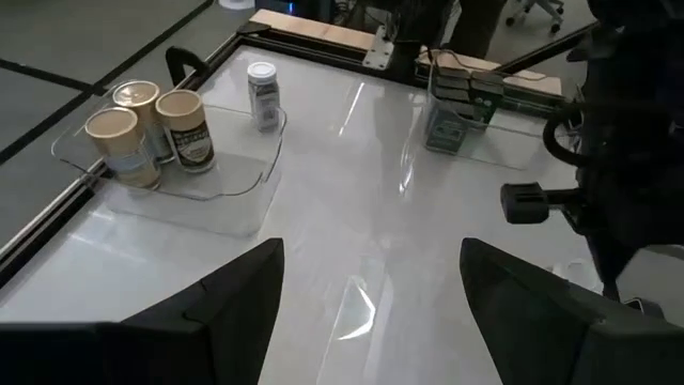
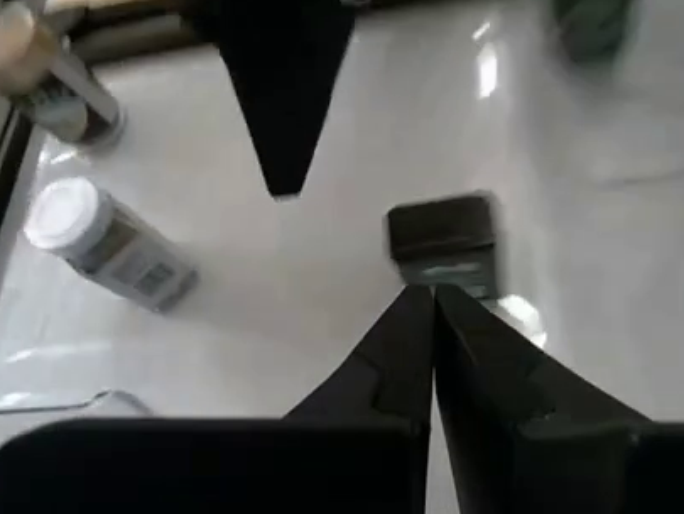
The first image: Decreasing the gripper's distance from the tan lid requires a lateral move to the left.
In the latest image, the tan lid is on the left.
